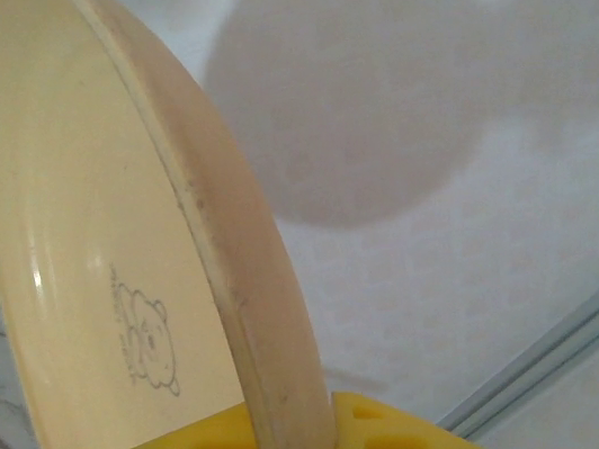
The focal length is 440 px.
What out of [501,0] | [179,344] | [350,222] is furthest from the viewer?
[350,222]

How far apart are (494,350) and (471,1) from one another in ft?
1.311

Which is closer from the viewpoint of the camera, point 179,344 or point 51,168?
point 179,344

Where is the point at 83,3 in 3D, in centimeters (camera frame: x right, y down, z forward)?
(-3.3, -3.4, 7.0)

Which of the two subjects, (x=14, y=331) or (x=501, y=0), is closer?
(x=14, y=331)

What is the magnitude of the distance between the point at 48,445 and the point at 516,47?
1.209 ft

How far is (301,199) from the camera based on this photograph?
392 mm

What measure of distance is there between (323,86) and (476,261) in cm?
24.0

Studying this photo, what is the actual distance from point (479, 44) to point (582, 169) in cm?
15.7

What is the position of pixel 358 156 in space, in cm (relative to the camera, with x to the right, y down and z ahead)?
(4.9, -5.6, 36.9)

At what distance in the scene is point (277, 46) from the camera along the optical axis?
12.44 inches

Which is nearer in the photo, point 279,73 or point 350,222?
point 279,73

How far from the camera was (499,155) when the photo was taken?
37.2 cm

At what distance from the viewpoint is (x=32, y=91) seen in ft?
0.470

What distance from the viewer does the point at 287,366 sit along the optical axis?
6.0 centimetres

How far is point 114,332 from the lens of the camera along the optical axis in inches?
6.30

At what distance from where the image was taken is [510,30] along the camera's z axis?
1.027ft

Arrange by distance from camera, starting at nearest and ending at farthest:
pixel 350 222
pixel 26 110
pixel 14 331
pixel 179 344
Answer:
pixel 179 344 < pixel 26 110 < pixel 14 331 < pixel 350 222

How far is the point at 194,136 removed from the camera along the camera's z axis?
0.063m

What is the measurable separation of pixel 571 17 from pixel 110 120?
0.325 meters

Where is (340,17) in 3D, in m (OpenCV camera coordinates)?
(0.028, -0.141, 0.305)

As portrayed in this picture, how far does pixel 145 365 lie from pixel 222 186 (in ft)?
0.349

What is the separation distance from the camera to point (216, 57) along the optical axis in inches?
12.60
